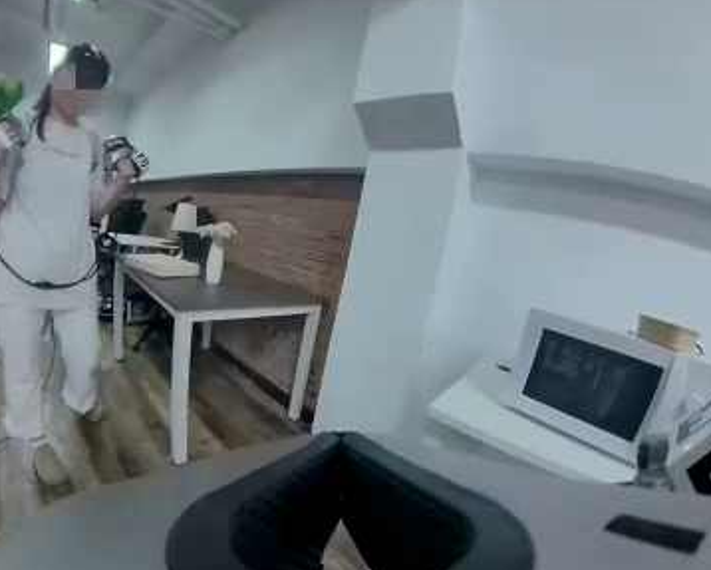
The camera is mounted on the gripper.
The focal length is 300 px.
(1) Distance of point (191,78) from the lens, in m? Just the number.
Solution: 2.54
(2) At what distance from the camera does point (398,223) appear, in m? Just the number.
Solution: 1.13
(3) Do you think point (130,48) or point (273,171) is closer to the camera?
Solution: point (273,171)
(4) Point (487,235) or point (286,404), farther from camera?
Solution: point (286,404)
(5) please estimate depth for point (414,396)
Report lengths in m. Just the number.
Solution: 1.15
